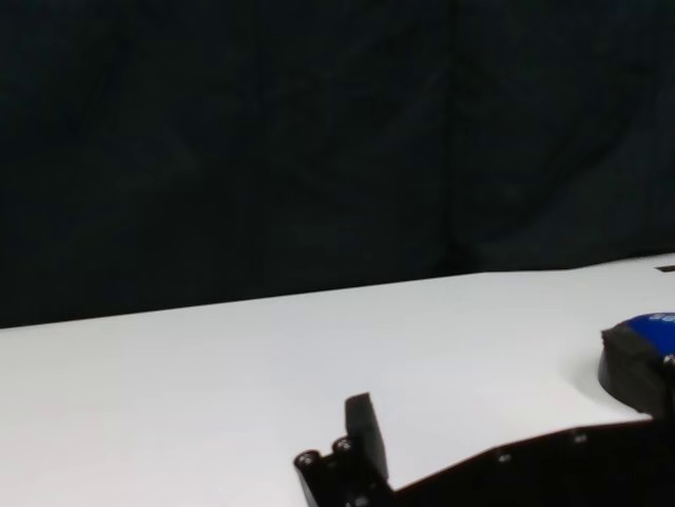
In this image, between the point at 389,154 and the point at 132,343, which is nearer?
the point at 132,343

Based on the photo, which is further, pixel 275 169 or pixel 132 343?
pixel 275 169

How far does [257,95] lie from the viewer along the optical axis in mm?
484

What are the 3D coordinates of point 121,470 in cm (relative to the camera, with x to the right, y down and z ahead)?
(-11.2, 10.3, 32.1)

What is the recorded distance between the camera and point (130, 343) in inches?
18.75

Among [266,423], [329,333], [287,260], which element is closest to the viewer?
[266,423]

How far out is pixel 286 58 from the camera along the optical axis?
480 millimetres

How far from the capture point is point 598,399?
14.28 inches

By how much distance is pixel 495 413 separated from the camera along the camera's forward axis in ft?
1.167

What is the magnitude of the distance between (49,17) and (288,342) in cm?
27.7

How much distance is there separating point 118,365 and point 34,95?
19.8cm

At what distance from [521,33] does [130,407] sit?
16.26 inches

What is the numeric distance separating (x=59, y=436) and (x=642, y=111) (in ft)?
1.705

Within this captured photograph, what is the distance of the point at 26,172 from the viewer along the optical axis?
1.524ft

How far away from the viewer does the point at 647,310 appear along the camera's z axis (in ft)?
1.599

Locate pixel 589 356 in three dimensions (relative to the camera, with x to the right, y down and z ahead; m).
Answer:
(0.159, 0.059, 0.416)

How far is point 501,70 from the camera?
536 millimetres

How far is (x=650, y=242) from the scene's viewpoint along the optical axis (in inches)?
23.79

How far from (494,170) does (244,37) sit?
0.803ft

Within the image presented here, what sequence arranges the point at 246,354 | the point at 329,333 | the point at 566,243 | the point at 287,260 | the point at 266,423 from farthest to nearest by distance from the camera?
the point at 566,243 → the point at 287,260 → the point at 329,333 → the point at 246,354 → the point at 266,423

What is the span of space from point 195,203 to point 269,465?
253 millimetres

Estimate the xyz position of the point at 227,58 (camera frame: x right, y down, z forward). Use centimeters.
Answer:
(-8.6, -15.2, 46.8)

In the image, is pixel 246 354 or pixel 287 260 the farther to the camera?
pixel 287 260
